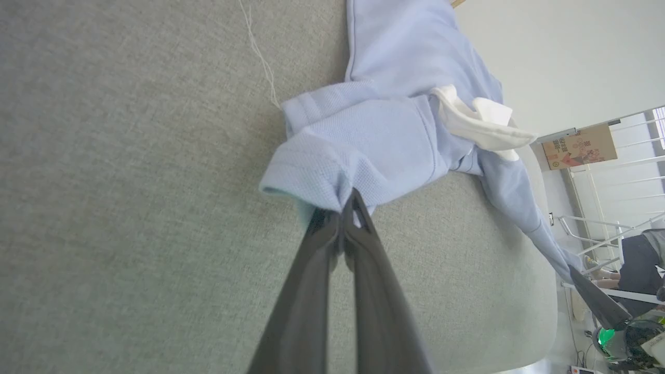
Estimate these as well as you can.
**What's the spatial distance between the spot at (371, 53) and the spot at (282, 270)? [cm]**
About 17.6 centimetres

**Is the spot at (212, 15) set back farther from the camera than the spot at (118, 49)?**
Yes

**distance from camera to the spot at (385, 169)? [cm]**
About 15.2 centimetres

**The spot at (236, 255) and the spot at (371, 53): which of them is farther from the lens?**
The spot at (371, 53)

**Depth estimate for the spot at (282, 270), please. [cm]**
About 15.4 centimetres

